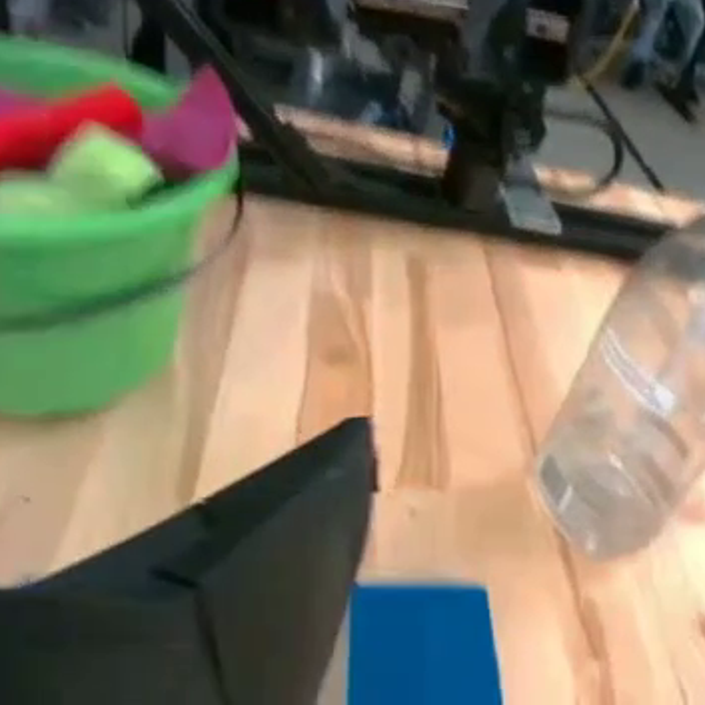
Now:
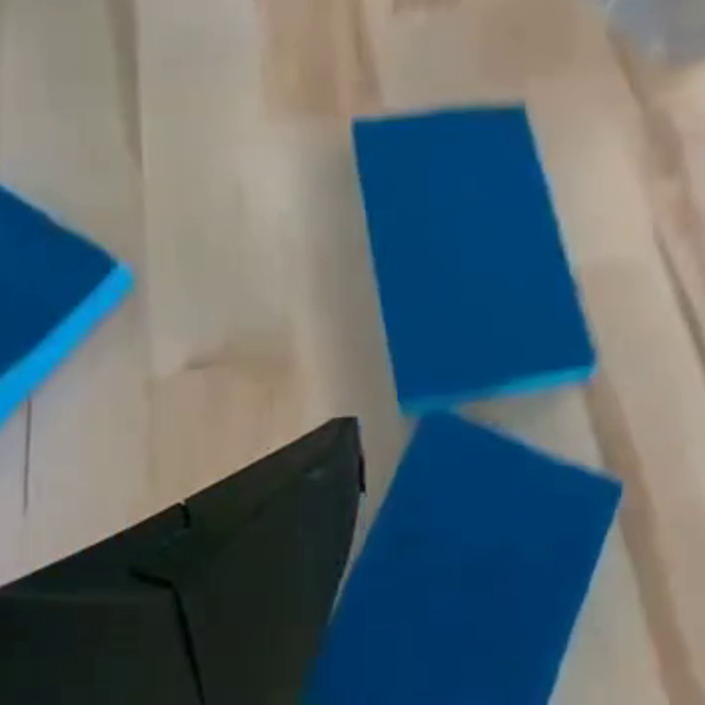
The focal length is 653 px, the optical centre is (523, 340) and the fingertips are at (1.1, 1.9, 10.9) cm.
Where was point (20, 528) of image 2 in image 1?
out of view
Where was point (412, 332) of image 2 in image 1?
out of view
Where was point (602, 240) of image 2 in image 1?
out of view
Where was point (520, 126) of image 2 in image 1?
[481, 605]
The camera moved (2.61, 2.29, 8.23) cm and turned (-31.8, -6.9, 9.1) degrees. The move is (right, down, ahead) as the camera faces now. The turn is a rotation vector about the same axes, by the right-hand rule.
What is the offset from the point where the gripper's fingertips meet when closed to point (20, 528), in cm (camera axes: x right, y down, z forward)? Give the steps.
Match in image 1: out of view, so can't triangulate
Estimated depth ≈ 18.1 cm
Right of the camera ≈ -14.2 cm
Down from the camera ≈ 5.3 cm
From the fingertips = (right, down, depth) - fingertips = (-14.2, 5.3, 18.1) - (1.1, 1.9, 10.9) = (-15.3, 3.4, 7.2) cm
Between the fingers? no
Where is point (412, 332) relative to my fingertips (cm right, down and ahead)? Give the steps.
Match in image 1: out of view, so can't triangulate
Estimated depth ≈ 20.4 cm
Right of the camera = (x - centre x) · depth / focal length = (412 - 523) · 20.4 / 653 = -3.5 cm
Down from the camera = (y - centre y) · depth / focal length = (332 - 340) · 20.4 / 653 = -0.2 cm
From the fingertips = (right, down, depth) - fingertips = (-3.5, -0.2, 20.4) - (1.1, 1.9, 10.9) = (-4.6, -2.1, 9.5) cm
Between the fingers? no
